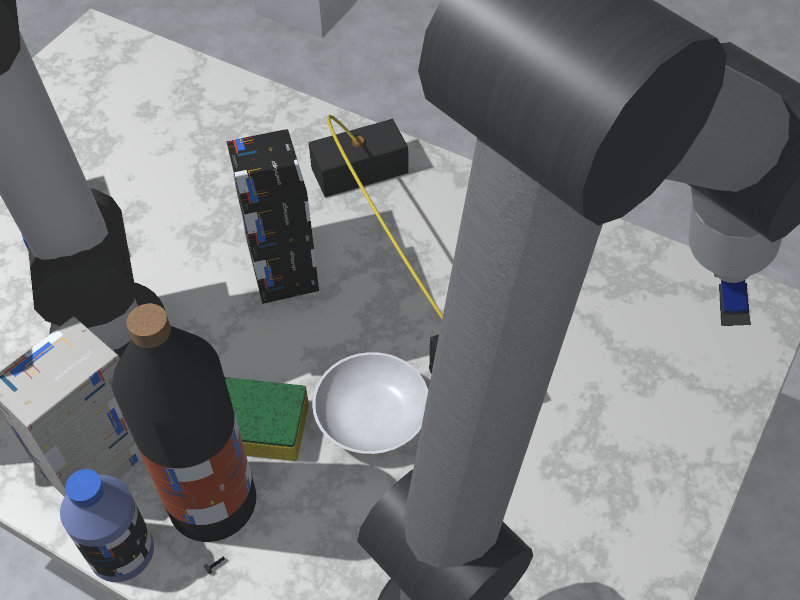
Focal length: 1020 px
- Which of point (253, 457) or the bottle at pixel (106, 525) is the shorter distance from the camera?
1. the bottle at pixel (106, 525)
2. point (253, 457)
- 1.
- How far into the scene is point (246, 299), counting from the camera?
1. 1.161 meters
2. 0.270 meters
3. 2.406 meters
4. 0.560 meters
- 1.
- Range to the bowl at pixel (370, 403)?
1. 0.760 meters
2. 1.074 meters
- 2.
- Work out whether the box at pixel (68, 406) or point (307, 389) is the more distant one.
1. the box at pixel (68, 406)
2. point (307, 389)
- 2.
- Estimate depth: point (477, 373).
1. 1.170 meters
2. 0.563 meters
- 2.
- Give the depth of point (127, 493) relative to the camera.
1. 2.244 meters
2. 0.908 meters
3. 1.427 meters
- 2.
